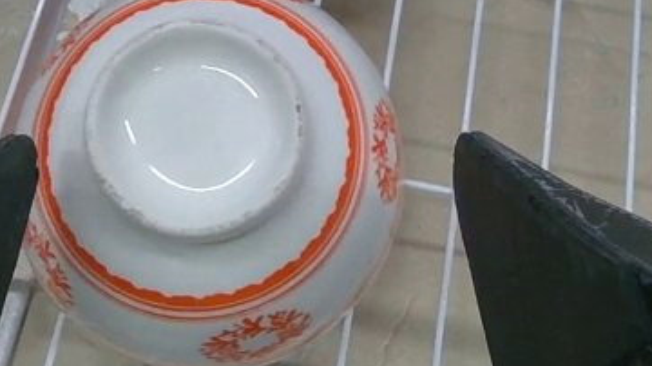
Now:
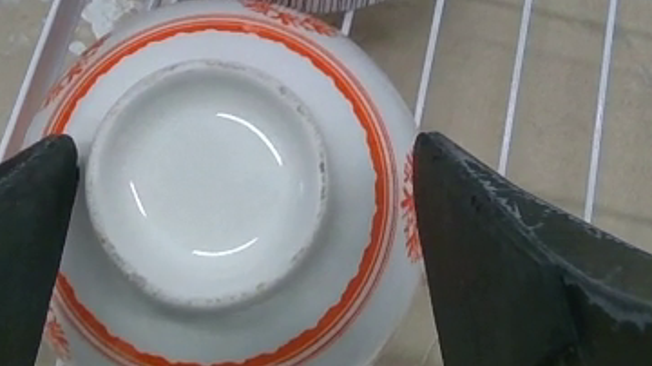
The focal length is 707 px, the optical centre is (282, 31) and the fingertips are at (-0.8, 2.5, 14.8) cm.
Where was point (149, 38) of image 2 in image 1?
[136, 8]
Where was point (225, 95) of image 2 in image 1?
[209, 50]
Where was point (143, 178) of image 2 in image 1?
[138, 122]
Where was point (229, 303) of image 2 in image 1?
[218, 232]
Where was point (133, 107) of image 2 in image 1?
[126, 61]
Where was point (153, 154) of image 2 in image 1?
[146, 101]
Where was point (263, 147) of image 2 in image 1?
[245, 93]
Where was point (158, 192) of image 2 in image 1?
[152, 136]
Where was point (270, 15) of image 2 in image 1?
out of view
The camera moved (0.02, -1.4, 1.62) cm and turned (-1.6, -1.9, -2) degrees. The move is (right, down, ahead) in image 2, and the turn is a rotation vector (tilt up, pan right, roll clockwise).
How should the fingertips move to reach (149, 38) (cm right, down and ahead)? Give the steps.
Same point in image 1: (136, 8)
Lens distortion: small
With the camera's turn undone = (136, 8) rotated by (1.6, 1.9, 2) degrees = (161, -16)
Disparity in y = -16 - 38 = -54 px
Pixels from centre = -16 - 31 = -47 px
Depth = (focal length * move down - pixels from centre * move ahead) / disparity = (707 * (-1.4) - (-47) * 1.62) / (-54) = (-989.8 - (-76.14)) / (-54) = -913.66 / (-54) = 16.9 cm
Right of the camera = (x - centre x) * depth / focal length = (149 - 282) * 16.9 / 707 = -3.2 cm
Down from the camera = (y - centre y) * depth / focal length = (38 - 31) * 16.9 / 707 = 0.2 cm
Offset = (right, down, depth) - fingertips = (-3.2, 0.2, 16.9) - (-0.8, 2.5, 14.8) = (-2.4, -2.3, 2.1) cm
Would closing now pinch that exact spot? no
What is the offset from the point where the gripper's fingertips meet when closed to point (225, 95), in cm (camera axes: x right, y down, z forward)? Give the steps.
Same point in image 1: (209, 50)
Lens distortion: small
With the camera's turn undone = (209, 50) rotated by (1.6, 1.9, 2) degrees = (232, 28)
Disparity in y = 28 - 95 = -67 px
Pixels from centre = 28 - 31 = -3 px
Depth = (focal length * move down - pixels from centre * move ahead) / disparity = (707 * (-1.4) - (-3) * 1.62) / (-67) = (-989.8 - (-4.86)) / (-67) = -984.94 / (-67) = 14.7 cm
Right of the camera = (x - centre x) * depth / focal length = (225 - 282) * 14.7 / 707 = -1.2 cm
Down from the camera = (y - centre y) * depth / focal length = (95 - 31) * 14.7 / 707 = 1.3 cm
Offset = (right, down, depth) - fingertips = (-1.2, 1.3, 14.7) - (-0.8, 2.5, 14.8) = (-0.4, -1.2, -0.1) cm
Would closing now pinch that exact spot? maybe
